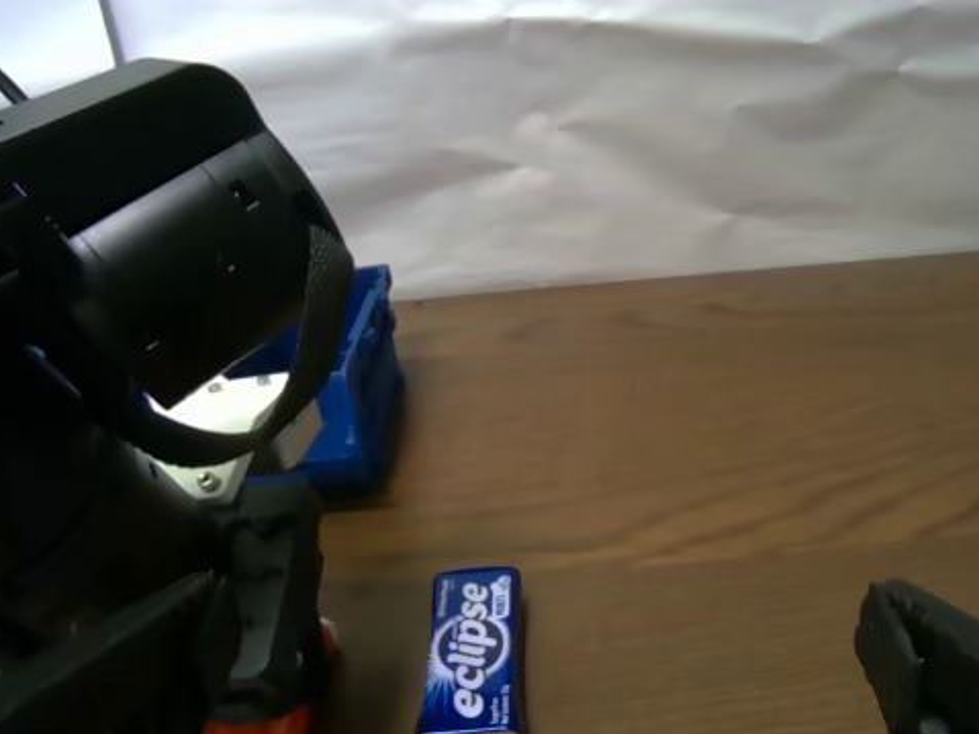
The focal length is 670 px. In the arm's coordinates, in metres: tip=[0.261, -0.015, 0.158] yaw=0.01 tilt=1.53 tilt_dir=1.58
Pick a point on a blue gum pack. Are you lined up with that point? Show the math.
Blue gum pack: at (473, 653)
Spot straight below the gripper: below the picture
Gap right in the picture ≈ -0.044 m
Gap up in the picture ≈ 0.096 m
Picture right, in the arm's axes = (cos(yaw), sin(yaw)) = (cos(0.01), sin(0.01)) = (1.000, 0.010)
Picture up, in the arm's axes = (-sin(yaw), cos(yaw)) = (-0.010, 1.000)
Move = gap right * picture right + gap up * picture up = -0.044 * (1.000, 0.010) + 0.096 * (-0.010, 1.000) = (-0.045, 0.096) m
Goal = tip + move = (0.261, -0.015) + (-0.045, 0.096) = (0.216, 0.081) m
Length of the move = sqrt((-0.045)^2 + 0.096^2) = 0.106 m
Lined up (within 0.02 m)? 0.106 >= 0.02, so no
